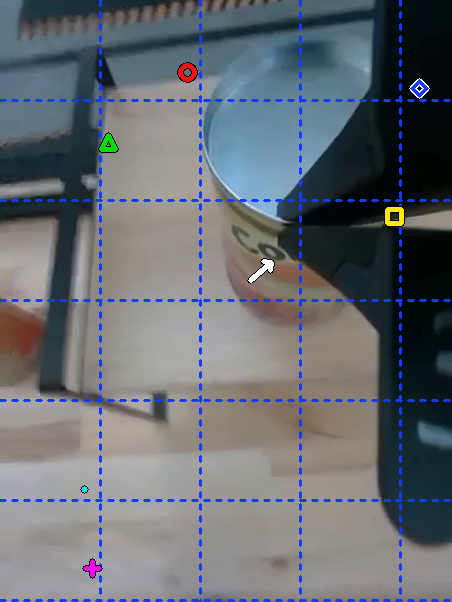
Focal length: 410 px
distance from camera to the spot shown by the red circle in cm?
It's 155.2 cm away.
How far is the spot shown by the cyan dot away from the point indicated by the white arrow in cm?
Just about 27.2 cm.
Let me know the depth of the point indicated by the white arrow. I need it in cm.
13.2 cm.
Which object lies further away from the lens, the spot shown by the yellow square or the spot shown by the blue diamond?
The spot shown by the yellow square, it's more distant.
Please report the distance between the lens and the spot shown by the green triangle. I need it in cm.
It's roughly 23.9 cm from the lens.
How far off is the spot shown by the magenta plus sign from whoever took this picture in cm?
It's roughly 30.1 cm from the lens.
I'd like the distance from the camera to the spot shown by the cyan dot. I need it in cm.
It's about 31.9 cm away.
